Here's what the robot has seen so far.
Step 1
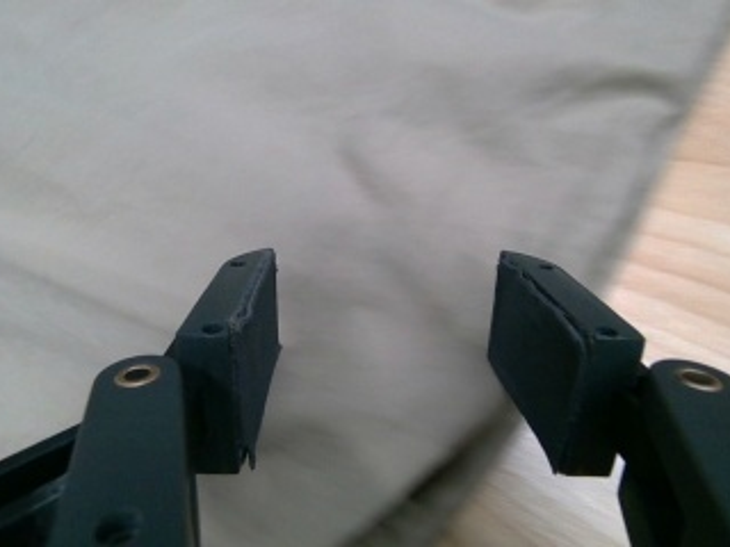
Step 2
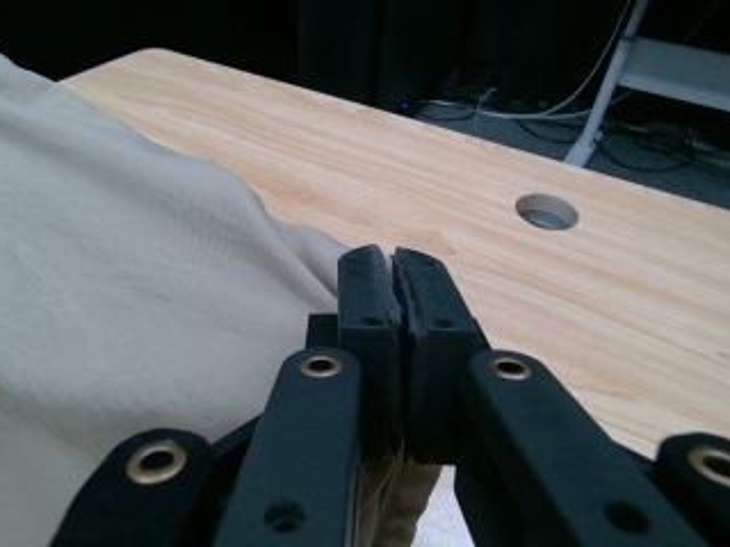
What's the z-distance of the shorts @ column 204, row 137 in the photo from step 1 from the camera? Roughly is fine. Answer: It's about 16 centimeters away.
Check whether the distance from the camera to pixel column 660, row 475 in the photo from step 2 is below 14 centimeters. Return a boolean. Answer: true
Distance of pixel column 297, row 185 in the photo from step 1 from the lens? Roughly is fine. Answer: Pixel column 297, row 185 in the photo from step 1 sits about 15 centimeters away.
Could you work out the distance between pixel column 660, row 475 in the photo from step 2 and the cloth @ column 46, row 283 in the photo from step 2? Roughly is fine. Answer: Around 15 centimeters.
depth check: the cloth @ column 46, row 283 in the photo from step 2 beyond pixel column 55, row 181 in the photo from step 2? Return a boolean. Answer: false
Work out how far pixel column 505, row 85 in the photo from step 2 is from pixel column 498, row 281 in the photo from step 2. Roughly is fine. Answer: Straight line: 191 centimeters.
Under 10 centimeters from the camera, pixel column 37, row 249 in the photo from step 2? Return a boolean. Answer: false
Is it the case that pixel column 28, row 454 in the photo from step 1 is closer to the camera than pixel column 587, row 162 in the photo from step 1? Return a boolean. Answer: true
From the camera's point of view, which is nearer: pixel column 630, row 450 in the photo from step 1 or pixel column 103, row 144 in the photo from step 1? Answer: Pretty sure it's pixel column 630, row 450 in the photo from step 1.
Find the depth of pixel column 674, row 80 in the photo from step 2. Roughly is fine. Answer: It's about 157 centimeters away.
